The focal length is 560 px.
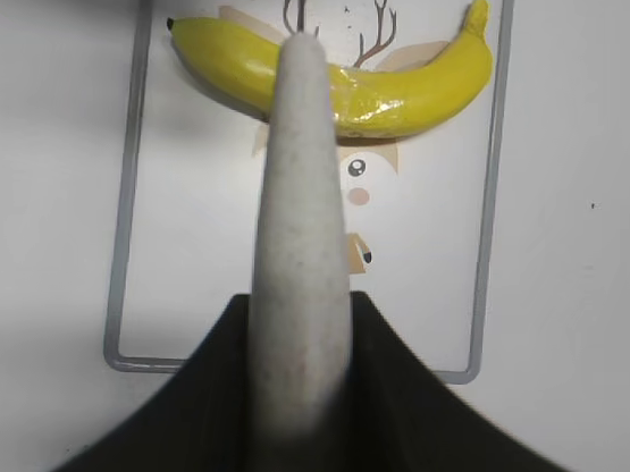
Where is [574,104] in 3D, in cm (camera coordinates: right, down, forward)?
(16.4, -8.3, 35.5)

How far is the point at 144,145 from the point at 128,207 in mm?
36

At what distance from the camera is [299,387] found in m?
0.085

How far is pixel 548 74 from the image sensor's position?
35.1 cm

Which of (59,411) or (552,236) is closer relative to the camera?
(59,411)

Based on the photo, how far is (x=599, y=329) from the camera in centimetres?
36.2

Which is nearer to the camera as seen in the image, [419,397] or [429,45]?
[419,397]

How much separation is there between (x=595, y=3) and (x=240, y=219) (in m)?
0.262

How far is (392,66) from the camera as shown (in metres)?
0.333

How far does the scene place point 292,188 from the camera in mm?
95

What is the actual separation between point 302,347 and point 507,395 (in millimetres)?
305

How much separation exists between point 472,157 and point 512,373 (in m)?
0.138

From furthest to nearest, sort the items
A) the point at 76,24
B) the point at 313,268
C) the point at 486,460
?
the point at 76,24, the point at 313,268, the point at 486,460

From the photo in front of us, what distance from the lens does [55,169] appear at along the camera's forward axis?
306 mm

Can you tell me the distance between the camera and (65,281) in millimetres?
308

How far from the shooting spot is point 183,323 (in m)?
0.315

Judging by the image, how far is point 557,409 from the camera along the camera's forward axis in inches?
14.15

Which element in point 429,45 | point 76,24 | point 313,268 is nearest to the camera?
point 313,268

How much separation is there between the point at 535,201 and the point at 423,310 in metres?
0.099

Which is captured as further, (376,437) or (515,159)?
(515,159)

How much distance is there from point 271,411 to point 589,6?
367mm

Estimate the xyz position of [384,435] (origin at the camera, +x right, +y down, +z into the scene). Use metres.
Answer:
(0.009, 0.025, 0.072)

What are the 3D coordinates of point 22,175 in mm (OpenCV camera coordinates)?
(-160, -33, 303)
